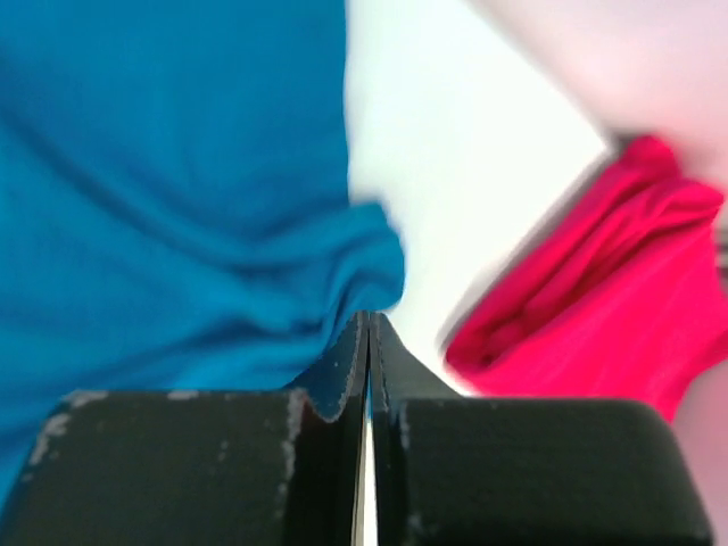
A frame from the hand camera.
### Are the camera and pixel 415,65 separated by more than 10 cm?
Yes.

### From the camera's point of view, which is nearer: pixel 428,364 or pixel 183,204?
pixel 183,204

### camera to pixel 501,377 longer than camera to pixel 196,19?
Yes.

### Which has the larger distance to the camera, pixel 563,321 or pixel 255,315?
pixel 563,321

